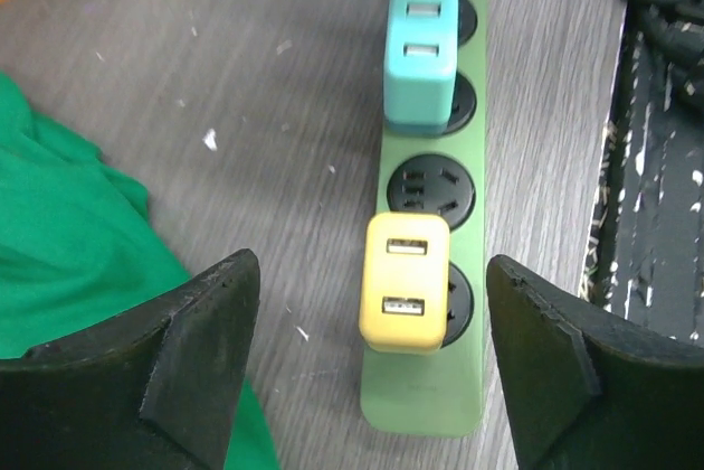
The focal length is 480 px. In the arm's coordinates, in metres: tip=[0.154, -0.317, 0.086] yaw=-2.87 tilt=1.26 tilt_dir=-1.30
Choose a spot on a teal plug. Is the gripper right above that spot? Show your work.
Teal plug: at (420, 64)
Where the gripper would land: (371, 265)
Gap right in the picture ≈ 0.017 m
Gap up in the picture ≈ 0.069 m
Picture right, in the arm's axes = (cos(yaw), sin(yaw)) = (cos(-2.87), sin(-2.87)) = (-0.963, -0.268)
Picture up, in the arm's axes = (-sin(yaw), cos(yaw)) = (0.268, -0.963)
Move = gap right × picture right + gap up × picture up = 0.017 × (-0.963, -0.268) + 0.069 × (0.268, -0.963) = (0.002, -0.071) m
Target = tip + move = (0.154, -0.317) + (0.002, -0.071) = (0.156, -0.388) m
Distance to move = √(0.002² + (-0.071)²) = 0.071 m
Lined up (within 0.02 m)? 0.071 ≥ 0.02, so no
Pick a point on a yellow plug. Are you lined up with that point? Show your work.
Yellow plug: at (405, 291)
Where the gripper would land: (371, 265)
Gap right in the picture ≈ 0.011 m
Gap up in the picture ≈ -0.008 m
Picture right, in the arm's axes = (cos(yaw), sin(yaw)) = (cos(-2.87), sin(-2.87)) = (-0.963, -0.268)
Picture up, in the arm's axes = (-sin(yaw), cos(yaw)) = (0.268, -0.963)
Move = gap right × picture right + gap up × picture up = 0.011 × (-0.963, -0.268) + (-0.008) × (0.268, -0.963) = (-0.013, 0.005) m
Target = tip + move = (0.154, -0.317) + (-0.013, 0.005) = (0.141, -0.312) m
Distance to move = √((-0.013)² + 0.005²) = 0.014 m
Lined up (within 0.02 m)? 0.014 < 0.02, so yes
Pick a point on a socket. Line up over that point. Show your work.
Socket: at (430, 187)
Where the gripper would land: (371, 265)
Gap right in the picture ≈ 0.024 m
Gap up in the picture ≈ 0.043 m
Picture right, in the arm's axes = (cos(yaw), sin(yaw)) = (cos(-2.87), sin(-2.87)) = (-0.963, -0.268)
Picture up, in the arm's axes = (-sin(yaw), cos(yaw)) = (0.268, -0.963)
Move = gap right × picture right + gap up × picture up = 0.024 × (-0.963, -0.268) + 0.043 × (0.268, -0.963) = (-0.012, -0.048) m
Target = tip + move = (0.154, -0.317) + (-0.012, -0.048) = (0.142, -0.365) m
Distance to move = √((-0.012)² + (-0.048)²) = 0.049 m
Lined up to begin with (within 0.02 m)? 0.049 ≥ 0.02, so no
